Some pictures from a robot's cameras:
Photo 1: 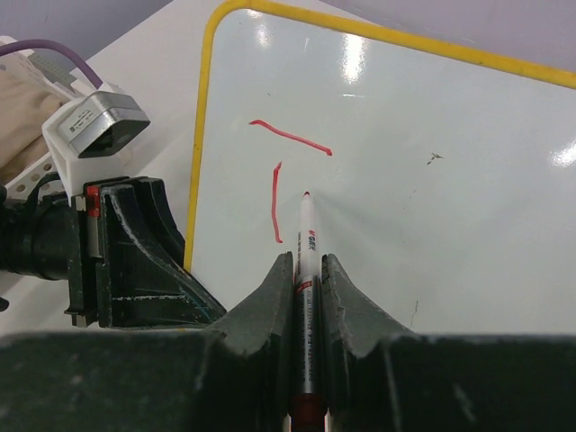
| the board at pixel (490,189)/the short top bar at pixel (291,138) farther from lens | The short top bar |
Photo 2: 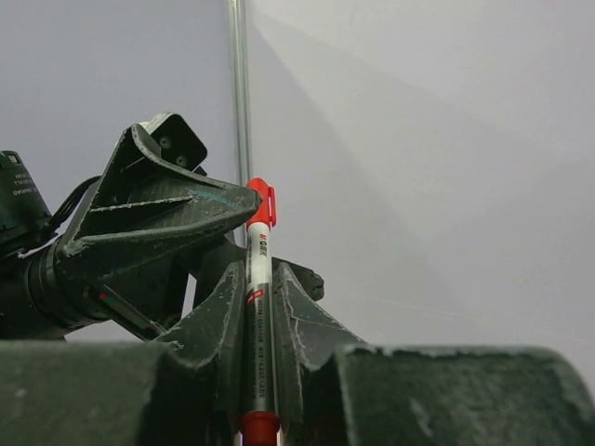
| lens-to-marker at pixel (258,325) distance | 5 inches |
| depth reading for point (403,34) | 29 inches |
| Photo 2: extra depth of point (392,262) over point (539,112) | 7 inches |
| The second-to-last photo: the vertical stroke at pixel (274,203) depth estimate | 9 inches |
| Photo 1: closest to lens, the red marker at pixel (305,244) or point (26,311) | The red marker at pixel (305,244) |
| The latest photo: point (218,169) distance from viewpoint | 36 inches |
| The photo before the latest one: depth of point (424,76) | 7 inches |
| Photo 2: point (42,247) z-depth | 9 inches |
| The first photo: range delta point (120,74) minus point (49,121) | 12 inches |
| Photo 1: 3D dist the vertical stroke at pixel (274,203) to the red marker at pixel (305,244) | 4 inches |
